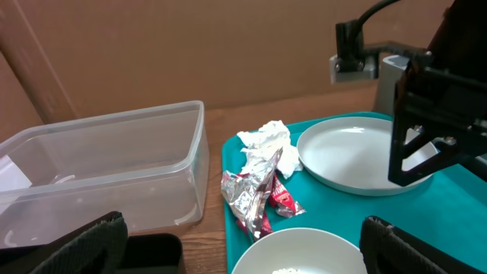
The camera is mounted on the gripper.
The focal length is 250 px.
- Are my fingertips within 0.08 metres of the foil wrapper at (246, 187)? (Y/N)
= N
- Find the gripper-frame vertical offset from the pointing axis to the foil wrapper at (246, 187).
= down by 0.107 metres
